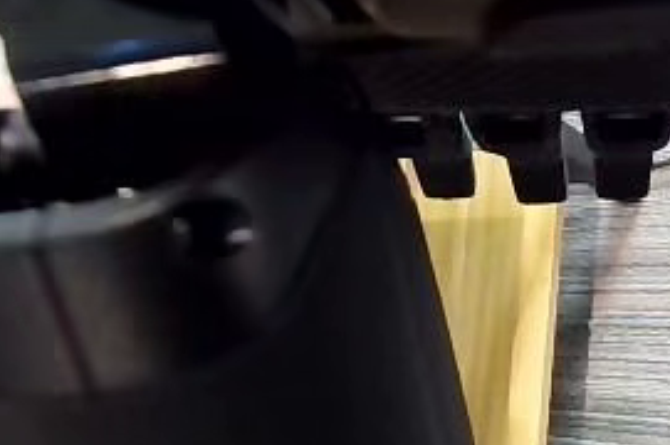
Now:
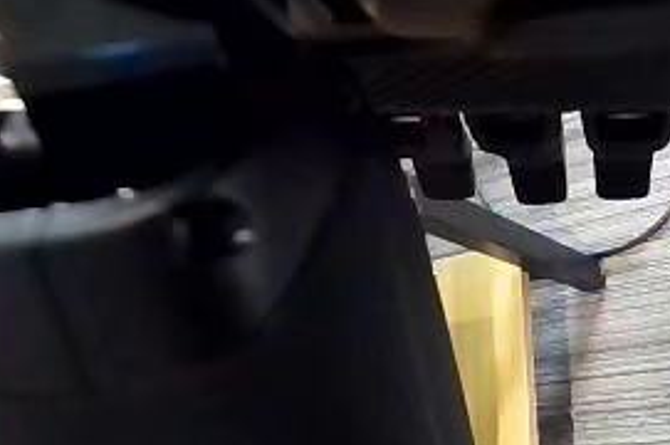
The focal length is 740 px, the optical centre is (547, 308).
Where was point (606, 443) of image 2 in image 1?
[620, 358]
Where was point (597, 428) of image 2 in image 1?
[613, 342]
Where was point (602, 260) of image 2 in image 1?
hidden
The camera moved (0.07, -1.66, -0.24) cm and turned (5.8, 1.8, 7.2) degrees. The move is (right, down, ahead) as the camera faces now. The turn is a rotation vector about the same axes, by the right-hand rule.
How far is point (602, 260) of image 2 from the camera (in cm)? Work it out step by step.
Match in image 1: hidden, so can't triangulate
Depth ≈ 67.8 cm
